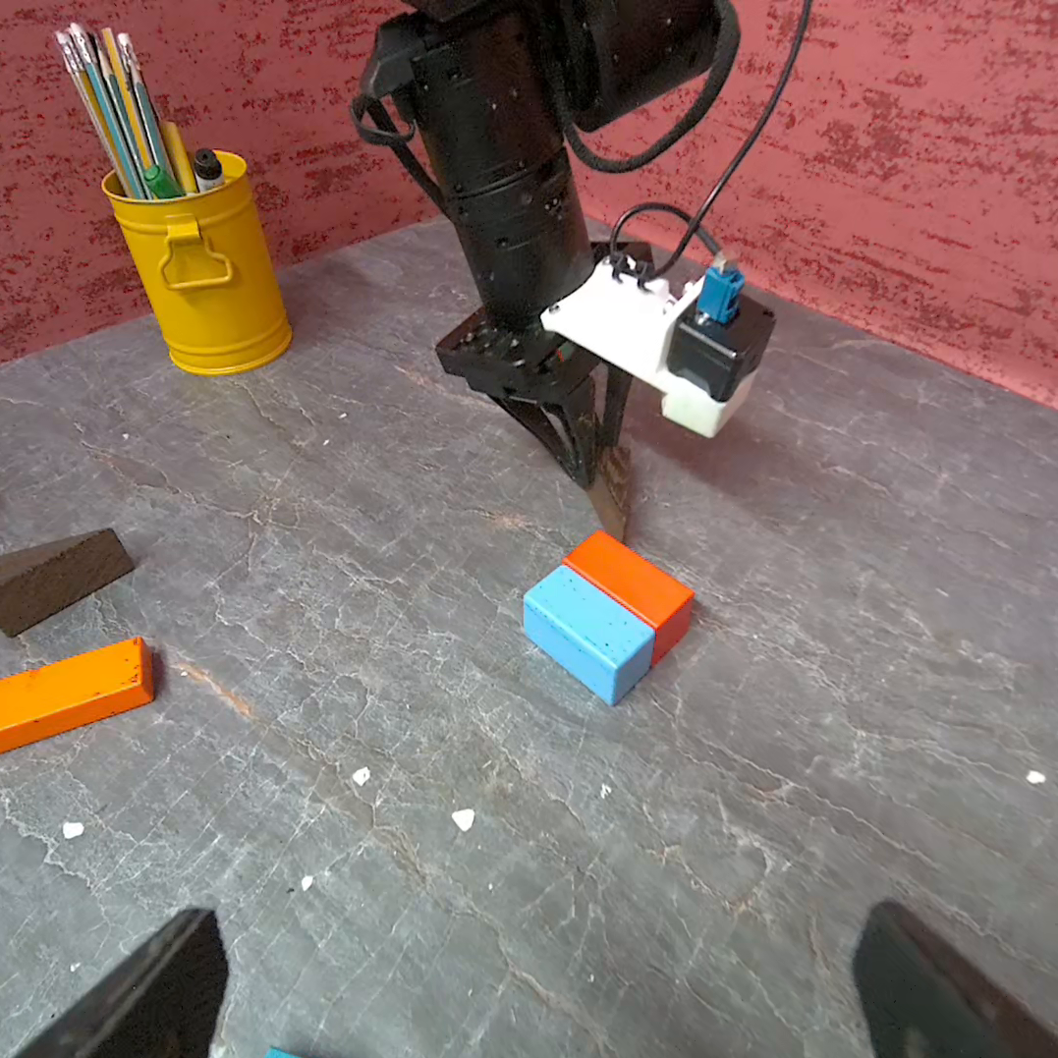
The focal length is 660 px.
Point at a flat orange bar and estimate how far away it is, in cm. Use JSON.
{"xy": [34, 705], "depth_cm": 29.1}
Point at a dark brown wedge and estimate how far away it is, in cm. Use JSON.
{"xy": [52, 583], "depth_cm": 33.6}
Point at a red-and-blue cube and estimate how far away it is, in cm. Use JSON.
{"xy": [608, 616], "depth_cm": 30.2}
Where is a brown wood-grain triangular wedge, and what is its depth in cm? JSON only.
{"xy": [612, 496], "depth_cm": 37.7}
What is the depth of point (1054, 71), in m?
0.397
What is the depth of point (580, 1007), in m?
0.227
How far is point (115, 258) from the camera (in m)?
0.594
